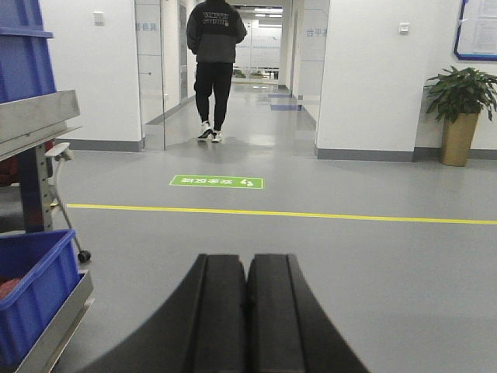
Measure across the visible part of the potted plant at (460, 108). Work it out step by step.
Physical span: about 89.6 cm
Edge pixels: (460, 70), (460, 165)
Span in pixels = 165 - 70 = 95 px
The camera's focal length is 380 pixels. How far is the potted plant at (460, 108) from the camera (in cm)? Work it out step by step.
Depth = focal length * physical span / span in pixels = 380 * 89.6 / 95 = 358.4 cm
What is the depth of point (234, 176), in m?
3.174
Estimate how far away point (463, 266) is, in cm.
189.5
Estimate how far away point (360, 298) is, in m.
1.634
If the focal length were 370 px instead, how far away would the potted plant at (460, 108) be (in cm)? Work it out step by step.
Depth = focal length * physical span / span in pixels = 370 * 89.6 / 95 = 349.0 cm
